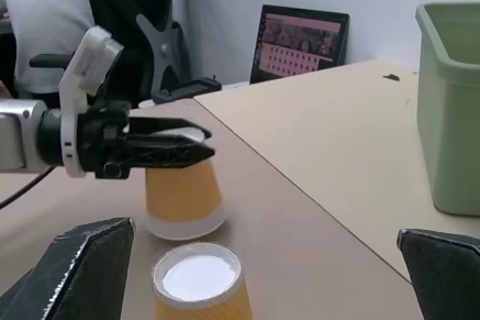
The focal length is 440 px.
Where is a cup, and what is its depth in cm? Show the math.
Position in the image: (201, 294)
Endpoints: (156, 314), (249, 308)
Size in pixels = √((249 − 156)² + (314 − 308)²) = 93 px
Physical size ≈ 5.4 cm
Distance = focal length × physical size / size in pixels = 440 × 5.4 / 93 = 25.5 cm
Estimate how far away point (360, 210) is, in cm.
44.4
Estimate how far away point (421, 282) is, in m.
0.092
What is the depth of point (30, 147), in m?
0.355
